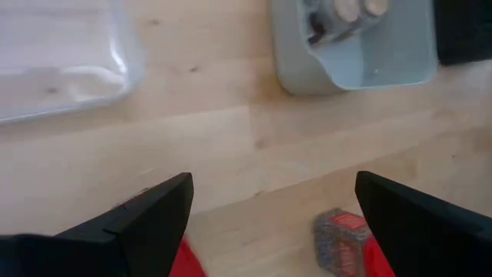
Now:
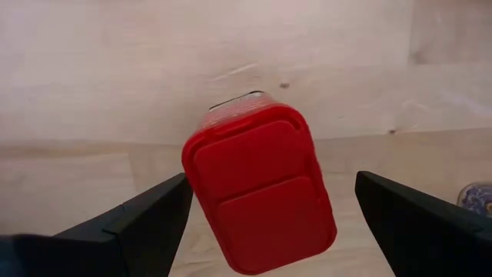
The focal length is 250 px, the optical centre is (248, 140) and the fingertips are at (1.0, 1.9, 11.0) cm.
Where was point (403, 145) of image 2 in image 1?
[268, 201]
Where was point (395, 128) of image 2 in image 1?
[259, 191]
